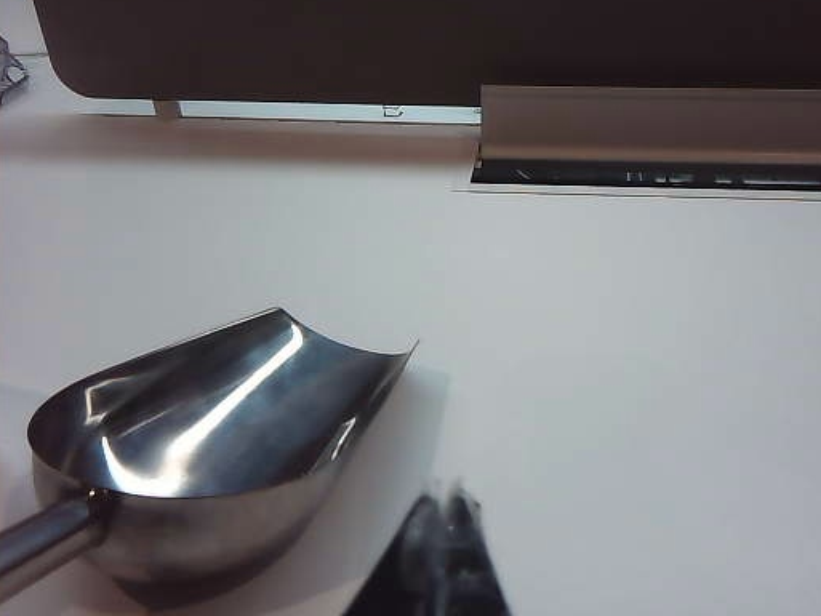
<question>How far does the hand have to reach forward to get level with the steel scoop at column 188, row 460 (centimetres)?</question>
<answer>About 13.4cm.</answer>
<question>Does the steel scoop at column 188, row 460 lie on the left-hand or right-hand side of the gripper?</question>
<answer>Left.</answer>
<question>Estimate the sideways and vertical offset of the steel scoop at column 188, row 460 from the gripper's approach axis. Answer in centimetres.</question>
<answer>11.9cm left, 14.7cm down.</answer>
